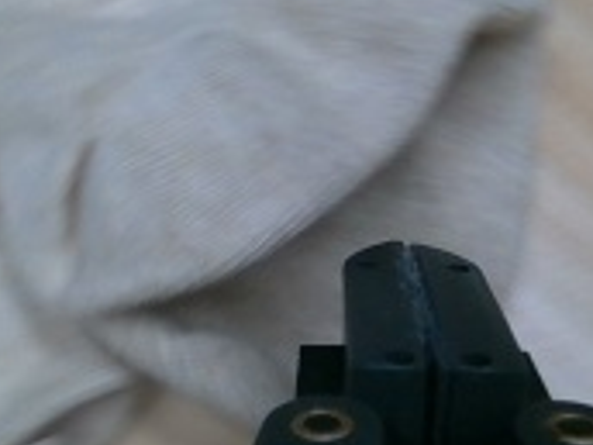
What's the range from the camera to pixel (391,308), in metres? Maybe 0.082 m.
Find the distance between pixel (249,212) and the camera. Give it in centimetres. It's roughly 9.4 cm from the lens.
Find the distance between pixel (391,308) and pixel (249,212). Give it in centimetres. They're about 2.3 cm apart.
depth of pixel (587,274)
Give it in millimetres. 116 mm.
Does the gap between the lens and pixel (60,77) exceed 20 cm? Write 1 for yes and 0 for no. 0
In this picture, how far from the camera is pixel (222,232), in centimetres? Looks like 9.3 cm.
